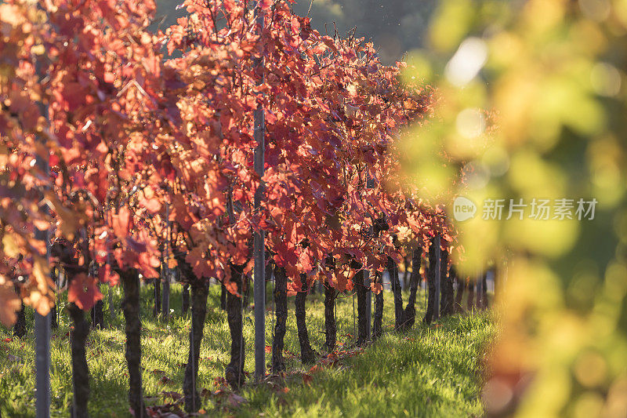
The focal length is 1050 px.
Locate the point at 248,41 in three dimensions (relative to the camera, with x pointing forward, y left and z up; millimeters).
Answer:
(9422, 579, 1494)

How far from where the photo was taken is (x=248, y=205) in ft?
36.9

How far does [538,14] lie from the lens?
2836 mm

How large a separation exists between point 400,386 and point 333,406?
1.18 metres

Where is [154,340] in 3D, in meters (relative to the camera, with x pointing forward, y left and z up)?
(18.14, 2.74, -2.27)

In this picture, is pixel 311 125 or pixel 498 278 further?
pixel 498 278

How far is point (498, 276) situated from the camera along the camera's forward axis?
15.8m

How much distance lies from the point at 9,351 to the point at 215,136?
8.41 meters

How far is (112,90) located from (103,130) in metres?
0.27

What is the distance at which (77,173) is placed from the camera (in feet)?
20.7

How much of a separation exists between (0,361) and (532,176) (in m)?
10.9

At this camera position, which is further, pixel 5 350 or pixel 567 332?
pixel 5 350

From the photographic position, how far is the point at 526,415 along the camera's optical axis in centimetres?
283

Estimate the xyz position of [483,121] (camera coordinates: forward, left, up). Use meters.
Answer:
(3.88, -0.63, 0.32)

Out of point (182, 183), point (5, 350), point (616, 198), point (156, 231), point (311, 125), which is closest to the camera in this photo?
point (616, 198)

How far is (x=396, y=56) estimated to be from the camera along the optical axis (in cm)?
2091

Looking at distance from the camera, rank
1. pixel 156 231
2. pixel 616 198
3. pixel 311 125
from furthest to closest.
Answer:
pixel 311 125, pixel 156 231, pixel 616 198

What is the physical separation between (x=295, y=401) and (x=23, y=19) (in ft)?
12.2

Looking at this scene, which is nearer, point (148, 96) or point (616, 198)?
point (616, 198)

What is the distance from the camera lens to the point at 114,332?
2008cm

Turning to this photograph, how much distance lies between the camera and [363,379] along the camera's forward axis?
9.71 metres

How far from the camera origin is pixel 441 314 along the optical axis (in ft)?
89.9

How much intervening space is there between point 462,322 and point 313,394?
866 cm
